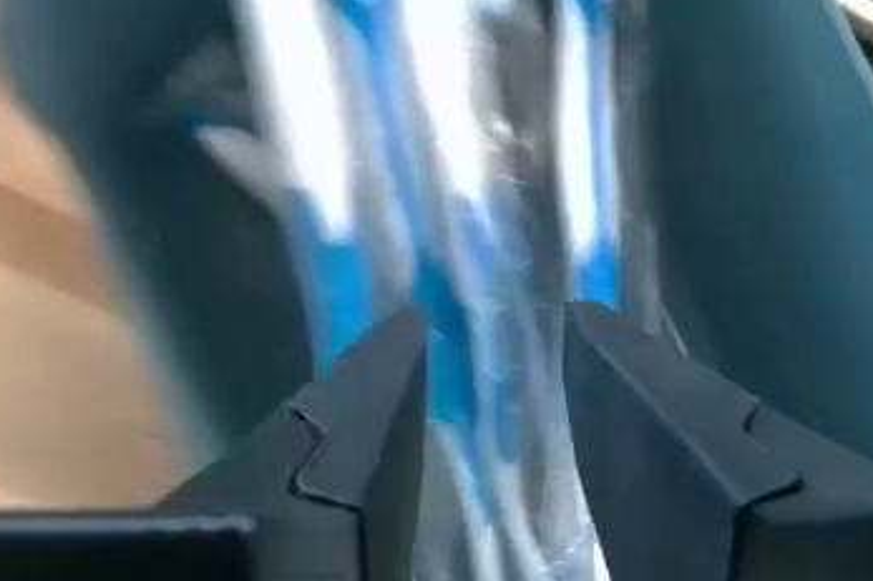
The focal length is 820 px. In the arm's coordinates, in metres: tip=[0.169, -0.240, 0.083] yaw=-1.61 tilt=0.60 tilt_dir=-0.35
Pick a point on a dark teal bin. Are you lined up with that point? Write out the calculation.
Dark teal bin: pixel (818, 295)
Spot straight below the gripper: (390, 348)
Offset right in the image ≈ 0.086 m
Offset up in the image ≈ 0.010 m
Image right, in the arm's axes = (cos(yaw), sin(yaw)) = (cos(-1.61), sin(-1.61)) = (-0.039, -0.999)
Image up, in the arm's axes = (-sin(yaw), cos(yaw)) = (0.999, -0.039)
Move = offset right × image right + offset up × image up = 0.086 × (-0.039, -0.999) + 0.010 × (0.999, -0.039) = (0.007, -0.086) m
Goal = tip + move = (0.169, -0.240) + (0.007, -0.086) = (0.176, -0.326) m
Distance to move = √(0.007² + (-0.086)²) = 0.086 m
Lined up (within 0.02 m)? 0.086 ≥ 0.02, so no
